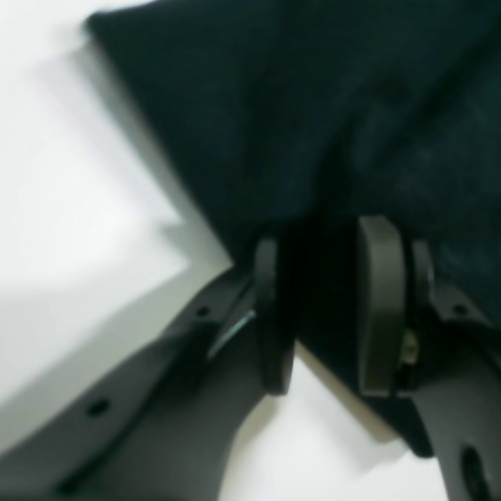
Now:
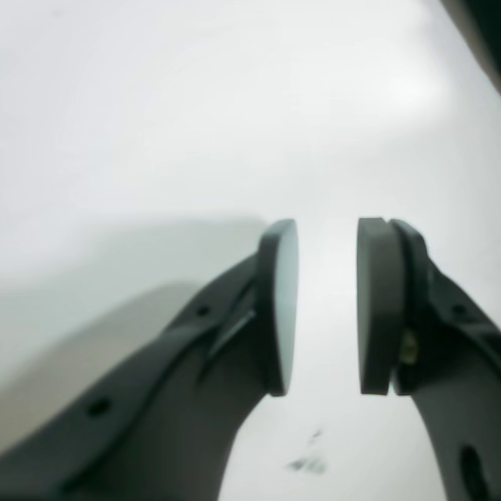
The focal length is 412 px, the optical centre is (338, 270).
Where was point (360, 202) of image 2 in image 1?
hidden
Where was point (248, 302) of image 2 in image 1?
on the gripper
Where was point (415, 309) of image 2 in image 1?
on the gripper
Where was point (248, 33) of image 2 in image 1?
out of view
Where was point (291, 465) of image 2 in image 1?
out of view
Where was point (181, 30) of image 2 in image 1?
out of view
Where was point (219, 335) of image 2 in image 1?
on the gripper
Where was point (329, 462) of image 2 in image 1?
out of view
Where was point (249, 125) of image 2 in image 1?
out of view
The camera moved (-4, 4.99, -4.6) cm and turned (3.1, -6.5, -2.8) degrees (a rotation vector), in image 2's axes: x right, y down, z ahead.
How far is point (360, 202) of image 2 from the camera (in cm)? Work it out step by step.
Same point in image 1: hidden, so can't triangulate
Depth by eye ~ 15.4 cm
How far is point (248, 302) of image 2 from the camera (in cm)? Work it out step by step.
Same point in image 1: it moves with the camera, so can't triangulate
Depth by eye ~ 8.8 cm
